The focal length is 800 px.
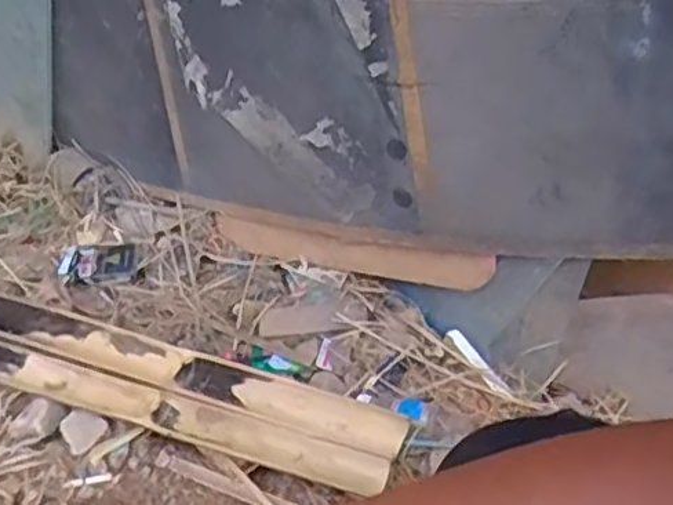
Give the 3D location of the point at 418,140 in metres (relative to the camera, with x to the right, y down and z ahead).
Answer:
(0.093, -0.128, 0.910)

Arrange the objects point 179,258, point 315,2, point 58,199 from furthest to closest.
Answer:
1. point 58,199
2. point 179,258
3. point 315,2

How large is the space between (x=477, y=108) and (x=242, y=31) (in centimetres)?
32.9

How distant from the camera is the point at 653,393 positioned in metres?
0.94

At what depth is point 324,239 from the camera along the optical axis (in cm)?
109.0

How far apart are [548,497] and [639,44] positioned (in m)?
0.58

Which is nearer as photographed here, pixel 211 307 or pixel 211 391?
pixel 211 391

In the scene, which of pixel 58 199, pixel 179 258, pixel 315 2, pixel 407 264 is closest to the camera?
pixel 315 2

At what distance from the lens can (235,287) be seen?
1129 millimetres

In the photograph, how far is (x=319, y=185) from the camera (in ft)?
3.42

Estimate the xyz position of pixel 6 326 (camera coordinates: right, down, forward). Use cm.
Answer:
(-44.4, 9.9, 109.8)

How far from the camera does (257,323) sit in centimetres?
107.4

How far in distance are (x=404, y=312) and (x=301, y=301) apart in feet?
0.48

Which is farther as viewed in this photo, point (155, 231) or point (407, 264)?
point (155, 231)

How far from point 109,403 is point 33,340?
0.17 metres

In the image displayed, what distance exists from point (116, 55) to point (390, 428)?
2.343ft

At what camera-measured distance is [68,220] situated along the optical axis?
1295 mm

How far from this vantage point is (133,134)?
1296 millimetres

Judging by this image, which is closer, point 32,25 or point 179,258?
point 179,258

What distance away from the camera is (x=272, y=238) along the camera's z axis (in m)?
1.15

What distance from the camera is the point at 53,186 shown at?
1.34 meters

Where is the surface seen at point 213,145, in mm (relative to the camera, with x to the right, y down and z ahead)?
(-176, -153, 1156)

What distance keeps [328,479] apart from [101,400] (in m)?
0.31
